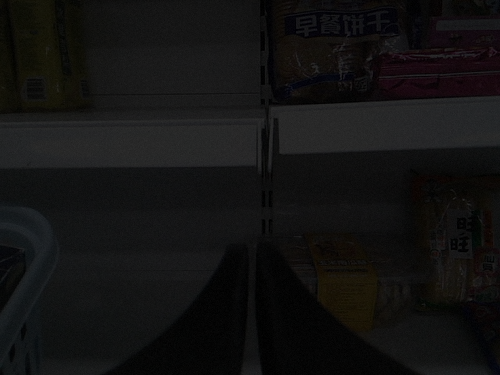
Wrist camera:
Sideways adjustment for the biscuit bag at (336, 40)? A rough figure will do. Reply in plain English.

Estimate: 4 inches right.

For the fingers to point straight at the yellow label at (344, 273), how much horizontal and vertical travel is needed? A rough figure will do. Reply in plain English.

5 inches right and 8 inches down, roughly.

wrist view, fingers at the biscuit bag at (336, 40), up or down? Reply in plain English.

Looks like up.

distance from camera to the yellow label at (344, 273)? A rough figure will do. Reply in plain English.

About 19 inches from the camera.

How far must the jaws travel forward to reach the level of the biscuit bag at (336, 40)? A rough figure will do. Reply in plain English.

About 16 inches.

